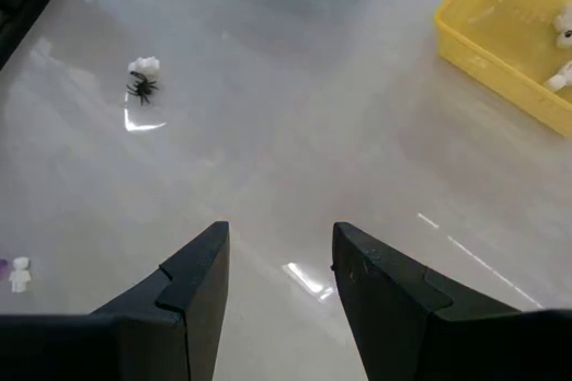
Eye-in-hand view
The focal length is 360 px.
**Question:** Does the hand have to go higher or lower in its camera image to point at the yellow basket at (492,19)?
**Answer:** up

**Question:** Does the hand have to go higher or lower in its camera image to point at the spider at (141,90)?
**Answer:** up

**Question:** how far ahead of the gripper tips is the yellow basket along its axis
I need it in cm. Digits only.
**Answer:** 23

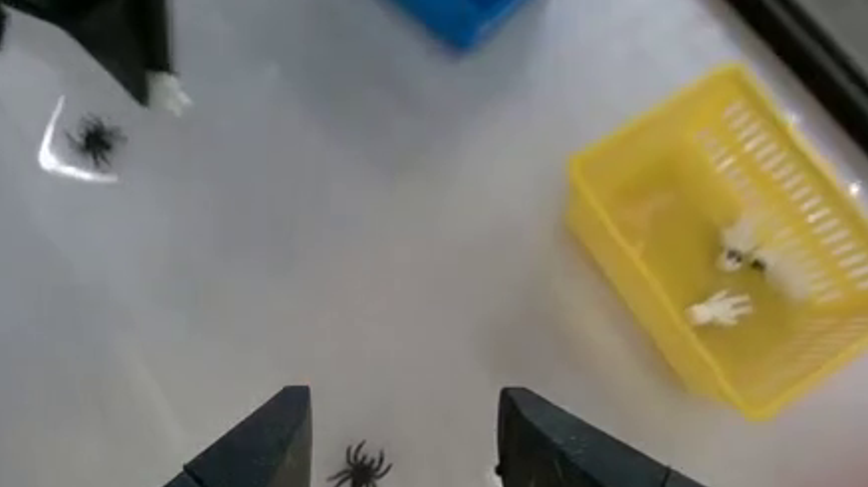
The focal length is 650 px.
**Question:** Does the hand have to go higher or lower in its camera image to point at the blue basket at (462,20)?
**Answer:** up

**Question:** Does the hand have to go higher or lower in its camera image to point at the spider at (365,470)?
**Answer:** down

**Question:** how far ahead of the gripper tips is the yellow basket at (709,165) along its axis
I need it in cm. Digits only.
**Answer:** 28

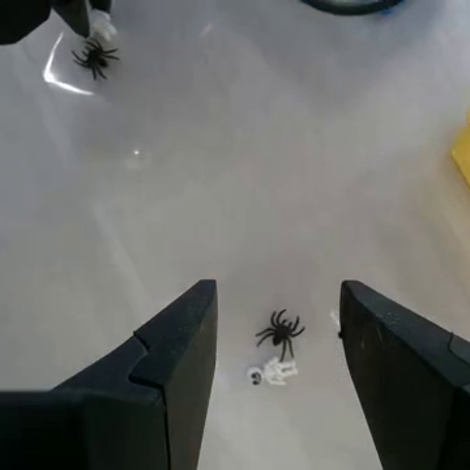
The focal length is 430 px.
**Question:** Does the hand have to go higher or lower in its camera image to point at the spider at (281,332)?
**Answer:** down

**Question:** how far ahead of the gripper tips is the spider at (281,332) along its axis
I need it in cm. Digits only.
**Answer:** 16

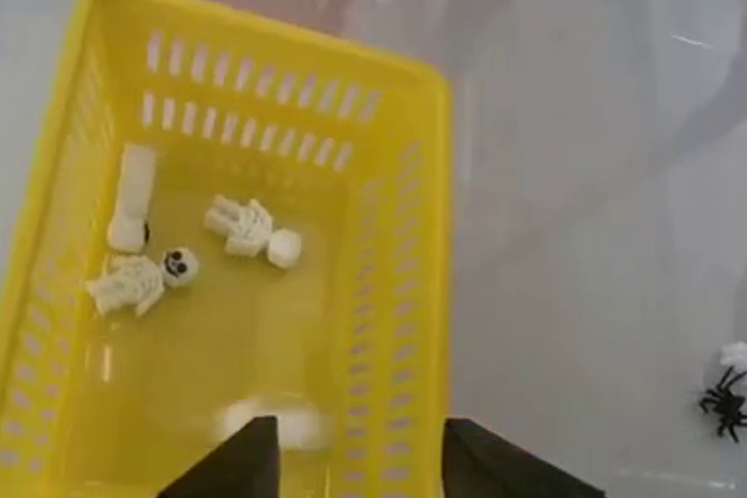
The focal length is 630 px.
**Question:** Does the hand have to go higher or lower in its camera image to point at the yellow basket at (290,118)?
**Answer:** up

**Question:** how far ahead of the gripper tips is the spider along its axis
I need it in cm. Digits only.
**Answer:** 14

